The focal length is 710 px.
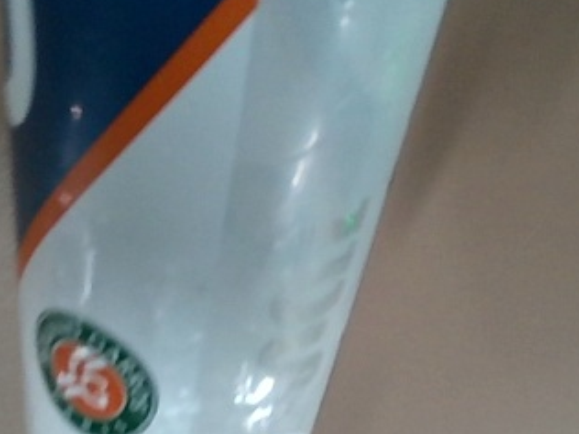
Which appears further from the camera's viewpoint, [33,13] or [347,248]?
[347,248]

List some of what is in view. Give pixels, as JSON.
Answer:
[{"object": "clear Wilson tennis ball can", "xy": [207, 249]}]

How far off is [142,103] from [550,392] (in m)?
0.212

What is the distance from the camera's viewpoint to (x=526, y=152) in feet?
0.669

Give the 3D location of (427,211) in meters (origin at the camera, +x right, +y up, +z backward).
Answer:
(0.039, 0.001, -0.208)

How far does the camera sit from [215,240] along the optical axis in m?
0.116

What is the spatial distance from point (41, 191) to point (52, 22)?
2.9cm

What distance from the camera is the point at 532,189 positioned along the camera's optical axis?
0.211 metres

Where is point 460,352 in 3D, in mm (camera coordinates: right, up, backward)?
(58, -46, -243)

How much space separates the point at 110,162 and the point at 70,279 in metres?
0.025

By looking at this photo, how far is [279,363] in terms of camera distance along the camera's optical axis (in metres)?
0.134

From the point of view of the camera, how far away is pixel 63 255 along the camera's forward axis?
12.0 cm

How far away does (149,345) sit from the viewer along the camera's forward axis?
0.408 feet

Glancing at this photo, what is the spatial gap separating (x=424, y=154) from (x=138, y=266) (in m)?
0.105

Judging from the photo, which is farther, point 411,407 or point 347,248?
point 411,407

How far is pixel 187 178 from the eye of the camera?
110 millimetres

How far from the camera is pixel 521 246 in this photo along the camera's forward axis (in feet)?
0.729
